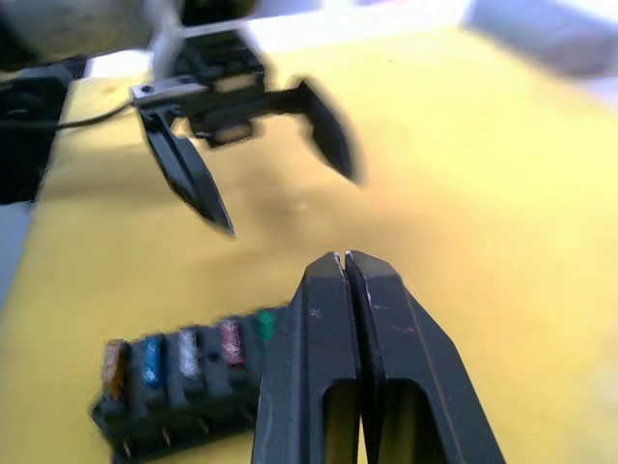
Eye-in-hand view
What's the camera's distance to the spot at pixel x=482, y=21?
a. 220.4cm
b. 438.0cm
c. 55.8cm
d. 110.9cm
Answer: c
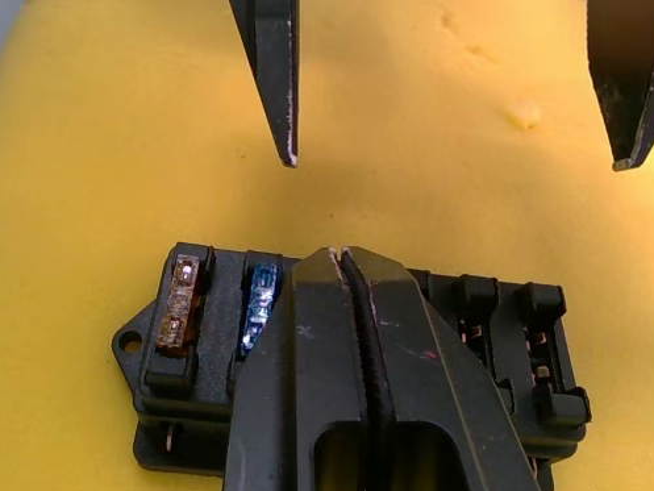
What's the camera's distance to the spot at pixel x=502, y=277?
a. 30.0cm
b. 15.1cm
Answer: b
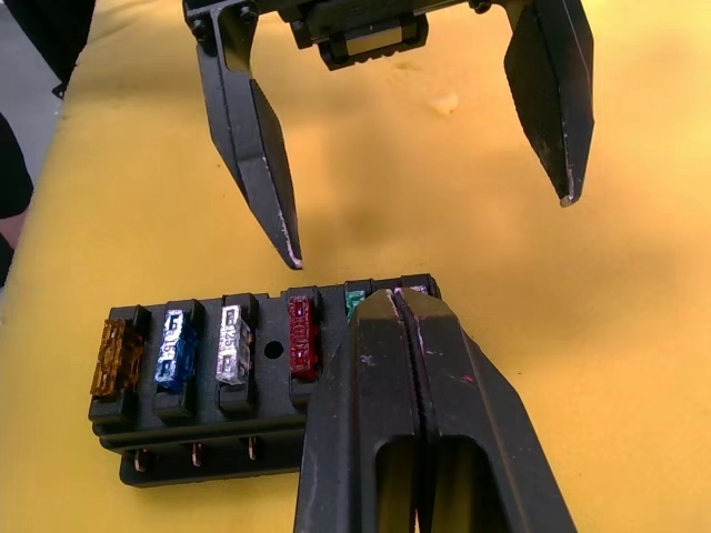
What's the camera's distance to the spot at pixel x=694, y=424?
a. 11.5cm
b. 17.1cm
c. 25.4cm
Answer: a
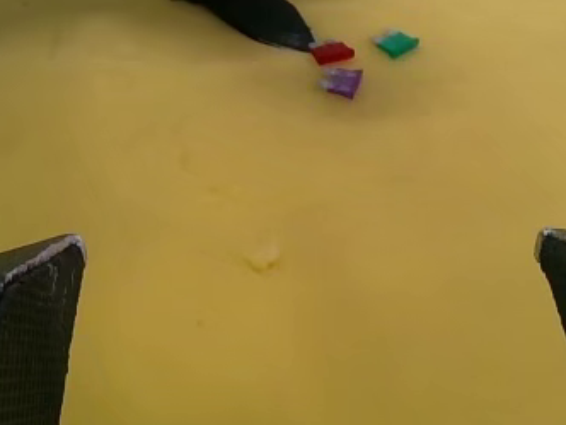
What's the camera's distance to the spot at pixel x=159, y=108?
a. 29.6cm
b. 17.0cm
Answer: a
